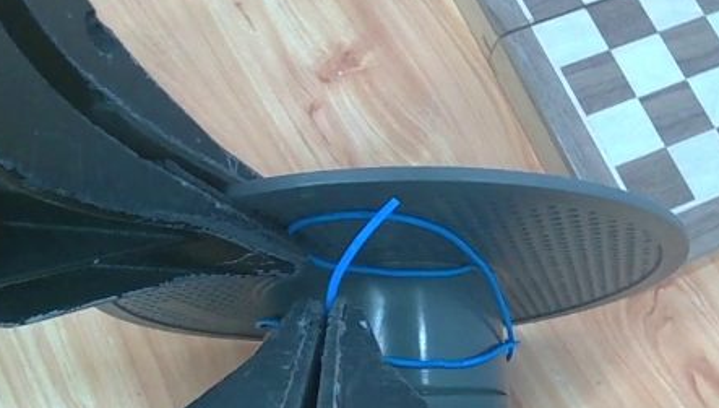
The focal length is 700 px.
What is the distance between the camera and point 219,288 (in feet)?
0.681

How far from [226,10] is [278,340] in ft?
1.026

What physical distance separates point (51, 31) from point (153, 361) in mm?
238

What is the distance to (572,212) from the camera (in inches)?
6.77

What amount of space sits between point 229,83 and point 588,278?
0.229 m

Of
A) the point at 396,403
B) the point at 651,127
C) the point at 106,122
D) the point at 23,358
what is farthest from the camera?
the point at 651,127

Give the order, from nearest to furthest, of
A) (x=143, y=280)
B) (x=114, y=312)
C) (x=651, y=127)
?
(x=143, y=280) < (x=114, y=312) < (x=651, y=127)

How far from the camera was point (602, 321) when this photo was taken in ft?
1.143

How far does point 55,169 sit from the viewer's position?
11.1cm

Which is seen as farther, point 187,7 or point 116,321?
point 187,7

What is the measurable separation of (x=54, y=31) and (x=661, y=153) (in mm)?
313

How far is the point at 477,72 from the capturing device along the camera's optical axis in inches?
15.37

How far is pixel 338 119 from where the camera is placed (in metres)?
0.374

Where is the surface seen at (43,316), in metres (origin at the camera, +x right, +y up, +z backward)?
(-0.075, -0.027, -0.162)

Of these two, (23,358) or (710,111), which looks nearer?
(23,358)

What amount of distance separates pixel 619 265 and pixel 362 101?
7.84 inches

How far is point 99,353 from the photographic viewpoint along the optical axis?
0.323 meters

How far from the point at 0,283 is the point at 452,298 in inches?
4.64

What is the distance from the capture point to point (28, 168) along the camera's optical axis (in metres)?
0.104

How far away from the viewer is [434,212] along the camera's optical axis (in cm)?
16.9

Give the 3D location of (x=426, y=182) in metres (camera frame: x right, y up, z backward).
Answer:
(0.015, 0.005, -0.157)

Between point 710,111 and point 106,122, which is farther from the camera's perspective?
point 710,111

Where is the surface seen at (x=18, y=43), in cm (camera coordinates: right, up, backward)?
(-5.5, 2.6, -11.3)
